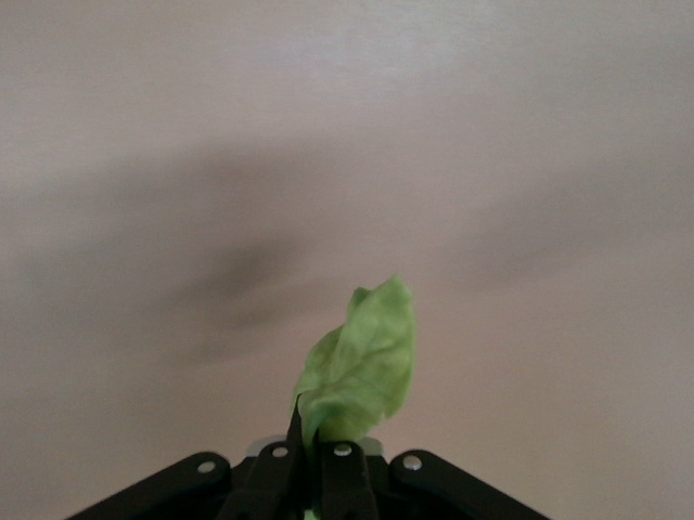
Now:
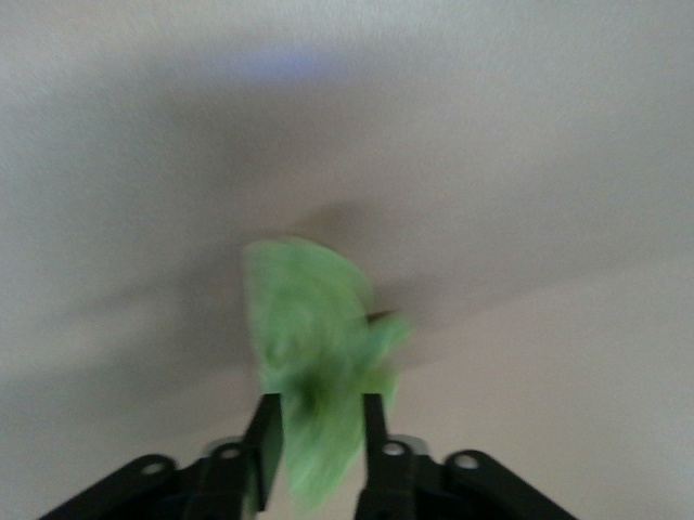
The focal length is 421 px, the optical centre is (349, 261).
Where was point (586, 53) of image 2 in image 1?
[559, 111]
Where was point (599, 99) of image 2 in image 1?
[566, 135]
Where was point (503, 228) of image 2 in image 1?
[513, 205]
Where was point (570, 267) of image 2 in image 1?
[551, 235]
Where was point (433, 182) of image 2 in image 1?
[475, 173]
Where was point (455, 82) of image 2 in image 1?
[492, 119]
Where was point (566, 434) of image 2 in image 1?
[547, 365]
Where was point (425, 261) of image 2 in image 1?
[466, 222]
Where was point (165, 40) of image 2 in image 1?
[349, 83]
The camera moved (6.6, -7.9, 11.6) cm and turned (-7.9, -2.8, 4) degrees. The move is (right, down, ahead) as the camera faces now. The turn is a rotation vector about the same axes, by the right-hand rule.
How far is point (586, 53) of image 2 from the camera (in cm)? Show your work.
In image 1: (559, 111)
Lens distortion: small
With the camera's turn undone = (559, 111) rotated by (7.9, 2.8, -4) degrees = (586, 20)
Parallax in y = 20 − 53 = -33 px
Pixels from centre = 20 − 261 = -241 px
Depth = (focal length × move down − pixels from centre × move ahead) ÷ parallax = (421 × (-7.9) − (-241) × 11.6) ÷ (-33) = (-3325.9 − (-2795.6)) ÷ (-33) = -530.3 ÷ (-33) = 16.1 cm
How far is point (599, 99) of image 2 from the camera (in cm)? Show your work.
In image 1: (566, 135)
Lens distortion: small
With the camera's turn undone = (566, 135) rotated by (7.9, 2.8, -4) degrees = (594, 47)
Parallax in y = 47 − 99 = -52 px
Pixels from centre = 47 − 261 = -214 px
Depth = (focal length × move down − pixels from centre × move ahead) ÷ parallax = (421 × (-7.9) − (-214) × 11.6) ÷ (-52) = (-3325.9 − (-2482.4)) ÷ (-52) = -843.5 ÷ (-52) = 16.2 cm
